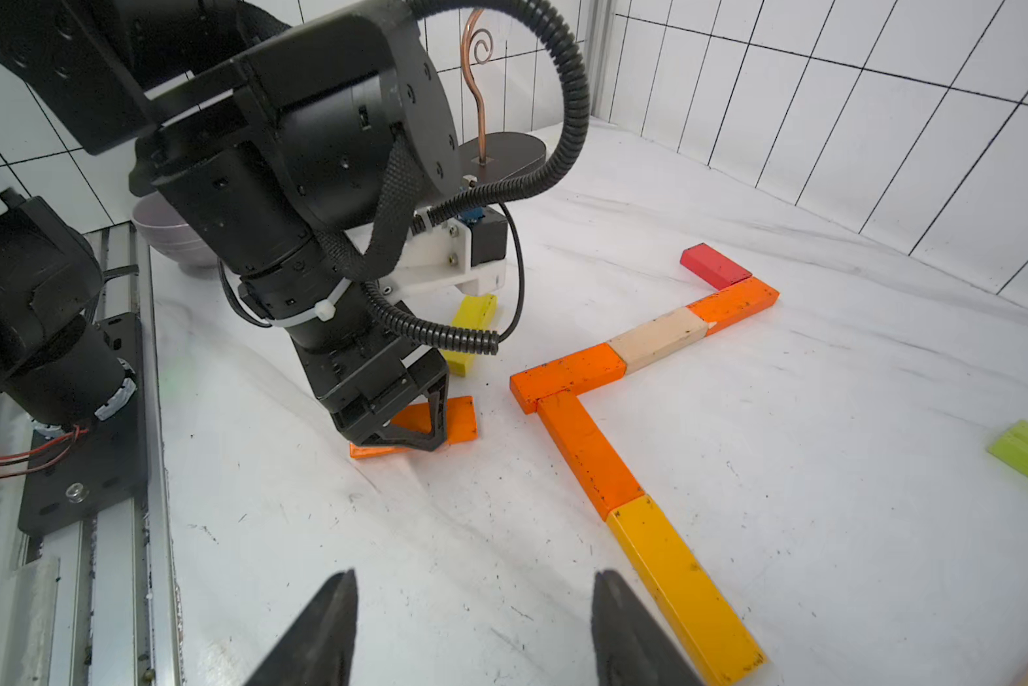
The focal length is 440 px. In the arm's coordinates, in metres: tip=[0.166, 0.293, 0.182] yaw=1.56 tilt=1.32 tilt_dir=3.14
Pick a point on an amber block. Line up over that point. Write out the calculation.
Amber block: at (682, 591)
Spot straight below the gripper: below the picture
Error right in the picture ≈ 0.107 m
Error up in the picture ≈ 0.061 m
Picture right, in the arm's axes = (cos(yaw), sin(yaw)) = (cos(1.56), sin(1.56)) = (0.011, 1.000)
Picture up, in the arm's axes = (-sin(yaw), cos(yaw)) = (-1.000, 0.011)
Move = error right × picture right + error up × picture up = 0.107 × (0.011, 1.000) + 0.061 × (-1.000, 0.011) = (-0.060, 0.108) m
Target = tip + move = (0.166, 0.293) + (-0.060, 0.108) = (0.106, 0.401) m
Length of the move = √((-0.060)² + 0.108²) = 0.124 m
Lined up before the move (within 0.02 m)? 0.124 ≥ 0.02, so no
